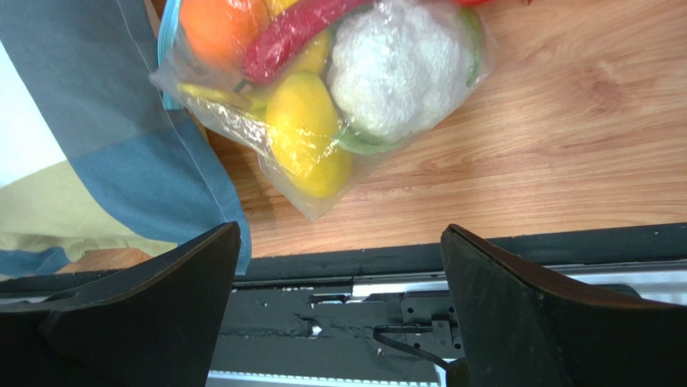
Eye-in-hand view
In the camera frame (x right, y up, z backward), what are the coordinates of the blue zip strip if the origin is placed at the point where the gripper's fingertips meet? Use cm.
[-13.6, 16.1, -12.9]

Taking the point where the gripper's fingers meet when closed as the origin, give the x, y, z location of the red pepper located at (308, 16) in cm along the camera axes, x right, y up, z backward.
[-2.1, 14.2, -9.6]

